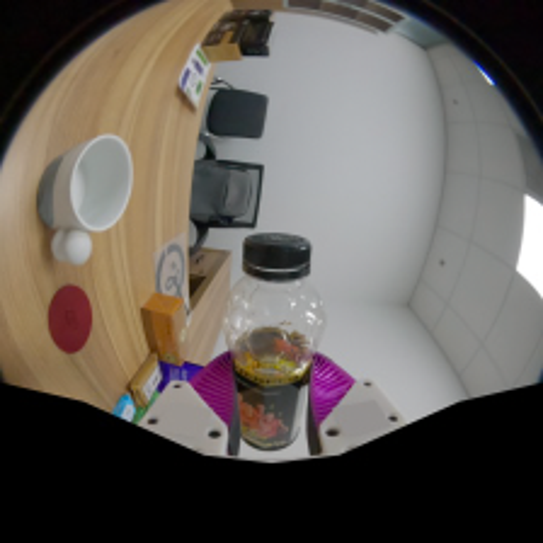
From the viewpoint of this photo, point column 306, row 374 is 11.1 cm away.
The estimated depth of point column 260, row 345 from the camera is 9.7 cm.
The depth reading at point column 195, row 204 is 105.2 cm.
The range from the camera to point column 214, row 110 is 103.6 cm.
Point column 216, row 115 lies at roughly 105.7 cm from the camera.
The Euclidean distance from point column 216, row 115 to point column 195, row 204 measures 65.3 cm.
